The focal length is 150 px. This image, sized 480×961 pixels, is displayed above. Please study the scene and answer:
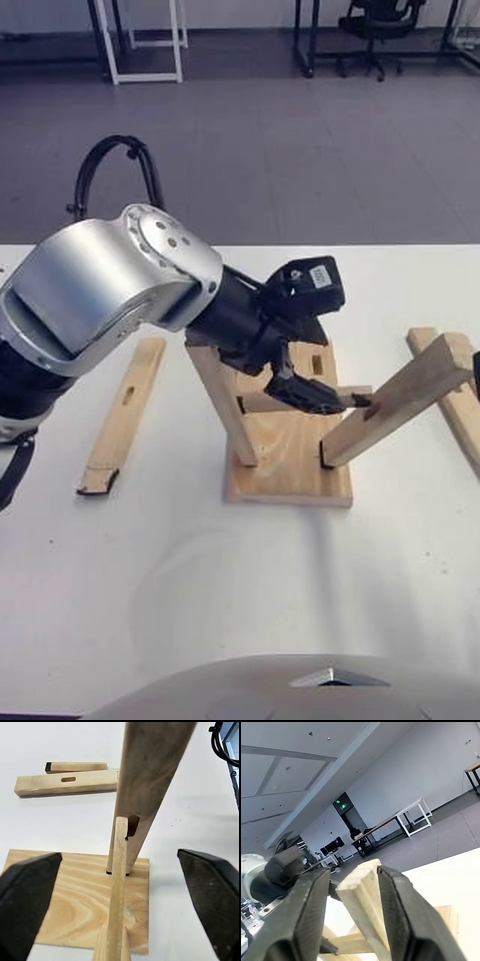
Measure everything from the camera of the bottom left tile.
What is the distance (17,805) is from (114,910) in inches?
12.62

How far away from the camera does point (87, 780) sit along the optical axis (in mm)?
296

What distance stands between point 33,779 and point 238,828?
0.40 meters

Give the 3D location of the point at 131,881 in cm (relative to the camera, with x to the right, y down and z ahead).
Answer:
(1.9, 6.2, 23.2)

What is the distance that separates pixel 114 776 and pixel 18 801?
20.2 cm

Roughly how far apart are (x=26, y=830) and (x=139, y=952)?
0.910ft

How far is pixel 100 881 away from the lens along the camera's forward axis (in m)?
0.23

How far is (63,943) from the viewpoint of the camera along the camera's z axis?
19.4 cm

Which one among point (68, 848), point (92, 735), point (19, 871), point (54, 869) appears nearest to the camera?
point (19, 871)

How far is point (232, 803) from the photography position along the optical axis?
1.022 ft

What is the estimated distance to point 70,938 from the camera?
0.644ft

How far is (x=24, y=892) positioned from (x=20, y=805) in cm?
30.6

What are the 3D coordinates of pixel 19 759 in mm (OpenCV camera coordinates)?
(-230, -188, 343)

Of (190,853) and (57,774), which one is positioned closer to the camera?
(190,853)

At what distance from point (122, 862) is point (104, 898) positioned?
154 millimetres

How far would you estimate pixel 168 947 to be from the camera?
0.668ft

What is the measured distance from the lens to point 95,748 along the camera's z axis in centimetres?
35.8

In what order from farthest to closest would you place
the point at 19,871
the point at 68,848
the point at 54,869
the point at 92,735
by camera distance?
the point at 92,735 → the point at 68,848 → the point at 54,869 → the point at 19,871

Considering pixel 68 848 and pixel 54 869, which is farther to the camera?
pixel 68 848

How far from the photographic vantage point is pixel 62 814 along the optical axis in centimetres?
29.4

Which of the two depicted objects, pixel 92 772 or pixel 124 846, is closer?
pixel 124 846

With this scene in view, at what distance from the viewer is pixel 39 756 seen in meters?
0.35

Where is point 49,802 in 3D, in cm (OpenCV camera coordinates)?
(-14.4, -8.0, 30.3)
